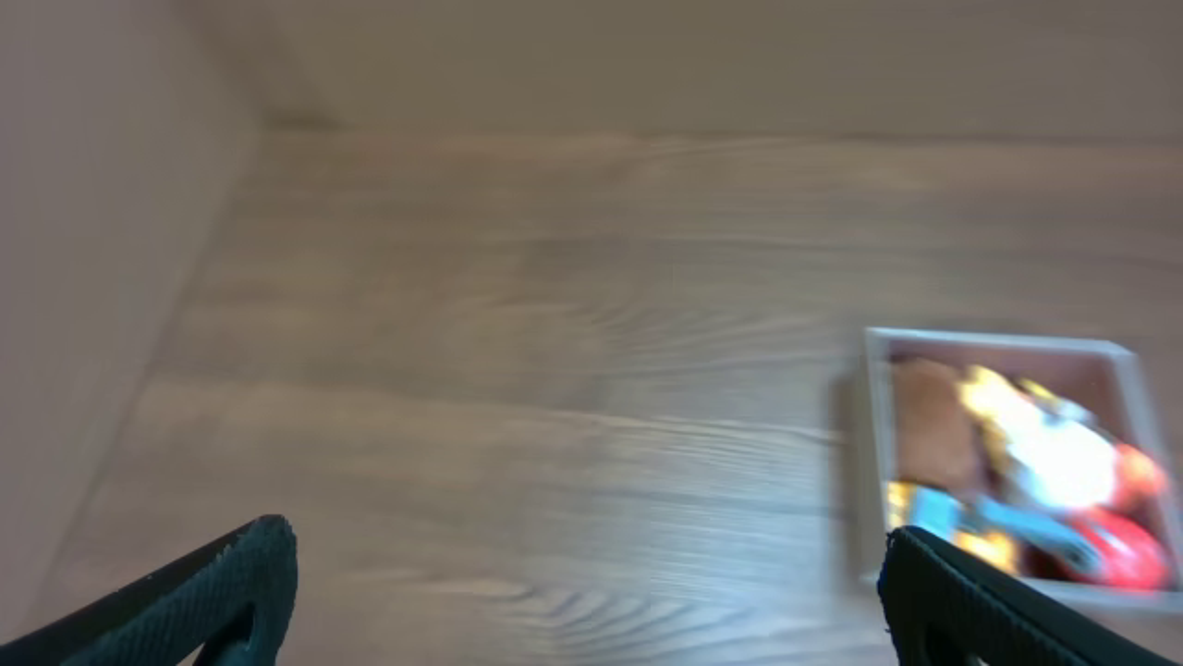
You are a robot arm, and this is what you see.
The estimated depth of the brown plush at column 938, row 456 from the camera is 463 mm.
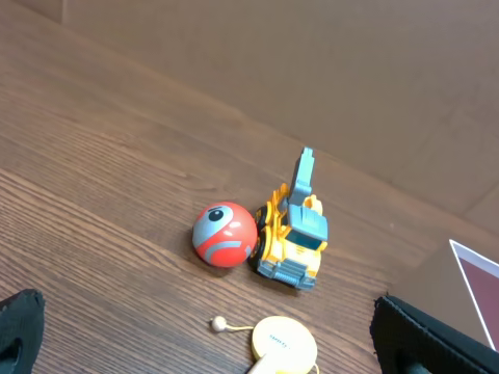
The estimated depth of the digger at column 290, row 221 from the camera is 303 mm.
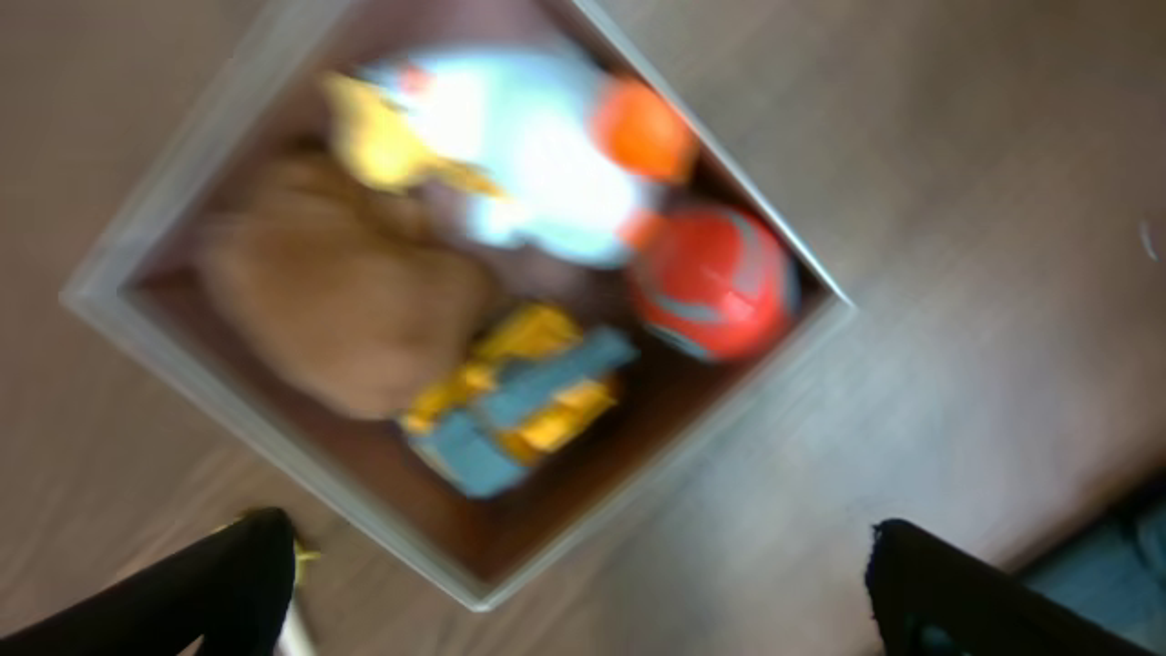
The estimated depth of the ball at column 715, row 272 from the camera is 210 mm.
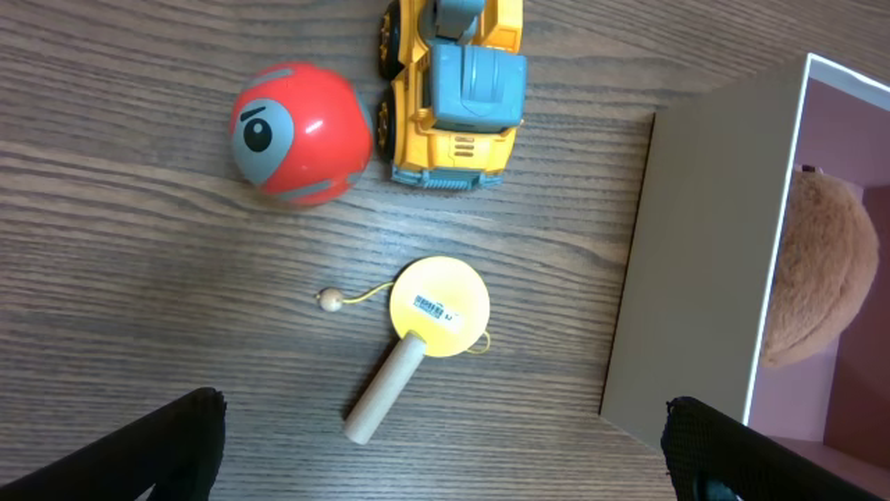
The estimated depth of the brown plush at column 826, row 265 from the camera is 204 mm.
